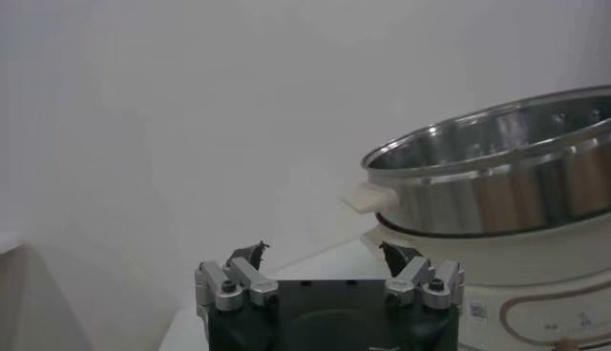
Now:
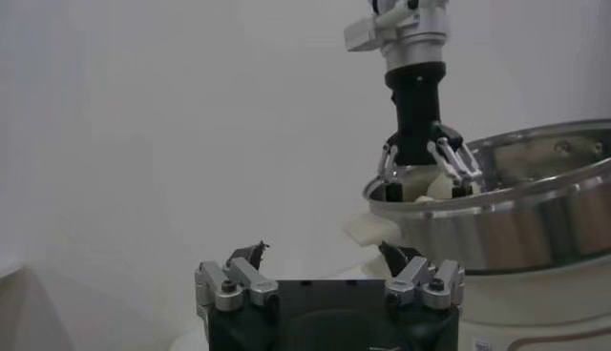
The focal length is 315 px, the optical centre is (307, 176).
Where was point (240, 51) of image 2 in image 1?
[234, 23]
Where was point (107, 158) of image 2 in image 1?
[102, 135]
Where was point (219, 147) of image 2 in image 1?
[215, 122]
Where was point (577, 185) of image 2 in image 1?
[573, 148]
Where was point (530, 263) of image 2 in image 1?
[525, 225]
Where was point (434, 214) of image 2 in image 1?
[432, 179]
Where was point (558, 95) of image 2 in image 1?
[557, 67]
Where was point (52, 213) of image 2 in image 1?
[49, 190]
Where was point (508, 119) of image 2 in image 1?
[505, 92]
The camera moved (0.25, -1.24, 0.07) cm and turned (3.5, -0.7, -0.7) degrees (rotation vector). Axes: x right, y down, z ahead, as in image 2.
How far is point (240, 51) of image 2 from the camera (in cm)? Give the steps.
Same point in image 1: (234, 23)
Lens distortion: small
Without the rotation = (234, 23) rotated by (-3.5, 0.7, 0.7) degrees = (242, 46)
Shift in y = 46 - 51 = -5 px, too small to triangulate
Depth: about 62.8 cm
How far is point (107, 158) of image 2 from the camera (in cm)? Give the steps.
Same point in image 1: (102, 135)
Lens distortion: small
Without the rotation = (102, 135) rotated by (-3.5, 0.7, 0.7) degrees = (109, 152)
Shift in y = 152 - 158 = -6 px, too small to triangulate
Depth: about 61.5 cm
